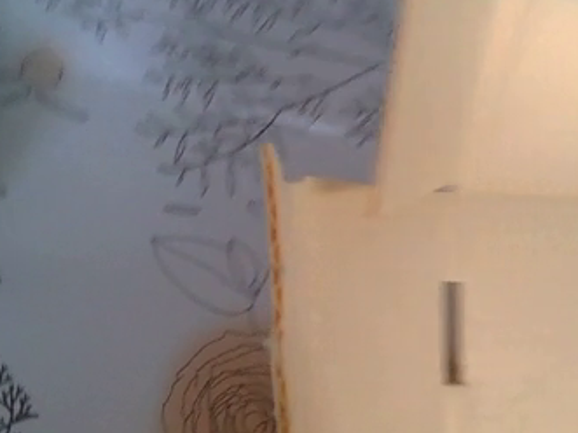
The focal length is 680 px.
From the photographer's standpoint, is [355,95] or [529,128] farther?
[355,95]

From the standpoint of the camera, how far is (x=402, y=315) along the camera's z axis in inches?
5.97

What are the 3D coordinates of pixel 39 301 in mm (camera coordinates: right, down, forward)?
(-50, 17, 135)

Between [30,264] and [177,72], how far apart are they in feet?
0.19

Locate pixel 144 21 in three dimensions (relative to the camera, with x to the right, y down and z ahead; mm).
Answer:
(-34, -46, 165)

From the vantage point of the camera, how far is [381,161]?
0.543 feet

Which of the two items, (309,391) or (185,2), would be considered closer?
(309,391)

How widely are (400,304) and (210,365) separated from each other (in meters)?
0.04

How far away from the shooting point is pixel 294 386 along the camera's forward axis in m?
0.14

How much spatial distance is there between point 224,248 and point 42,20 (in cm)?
6.5

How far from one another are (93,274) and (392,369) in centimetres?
6.7

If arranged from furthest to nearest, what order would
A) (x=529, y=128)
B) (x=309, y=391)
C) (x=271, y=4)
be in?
(x=271, y=4)
(x=529, y=128)
(x=309, y=391)

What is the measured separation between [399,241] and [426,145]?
0.074ft

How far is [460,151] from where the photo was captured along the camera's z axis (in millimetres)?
158

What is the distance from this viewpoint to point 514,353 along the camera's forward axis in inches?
6.20

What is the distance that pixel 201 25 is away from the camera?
170 millimetres

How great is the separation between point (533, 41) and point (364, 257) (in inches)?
2.33

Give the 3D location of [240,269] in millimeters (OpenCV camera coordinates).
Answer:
(-11, 12, 153)

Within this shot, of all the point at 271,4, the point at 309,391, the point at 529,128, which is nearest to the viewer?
the point at 309,391

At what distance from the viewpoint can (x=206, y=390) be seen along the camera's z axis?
0.14 meters

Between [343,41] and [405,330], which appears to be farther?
[343,41]

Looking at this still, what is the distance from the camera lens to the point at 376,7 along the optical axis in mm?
193

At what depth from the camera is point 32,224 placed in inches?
5.50
